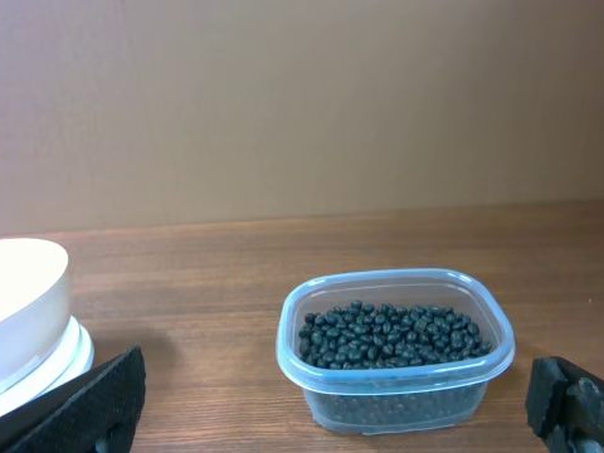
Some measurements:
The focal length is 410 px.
(1) Need the left-right offset of the white bowl at pixel [8, 287] wrt the fingertips.
Solution: Left: 305 millimeters.
(2) Camera distance of the white bowl at pixel [8, 287]?
Solution: 366 millimeters.
